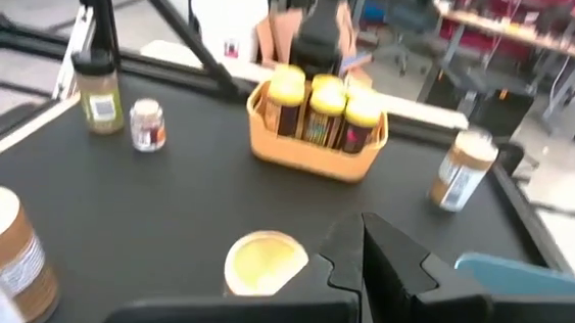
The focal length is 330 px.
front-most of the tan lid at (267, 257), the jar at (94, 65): tan lid
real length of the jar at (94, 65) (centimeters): 10.8
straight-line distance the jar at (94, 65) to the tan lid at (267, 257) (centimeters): 35.5
